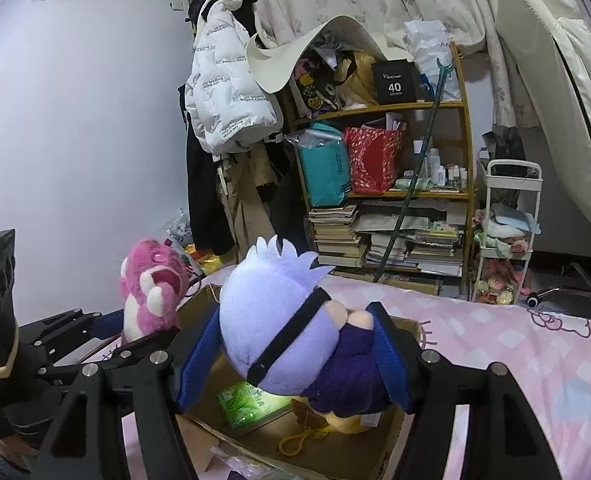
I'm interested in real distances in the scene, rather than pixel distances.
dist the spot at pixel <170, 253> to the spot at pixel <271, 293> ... 10.6 cm
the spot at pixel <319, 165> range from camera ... 92.8 cm
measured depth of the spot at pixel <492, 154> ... 58.3 cm
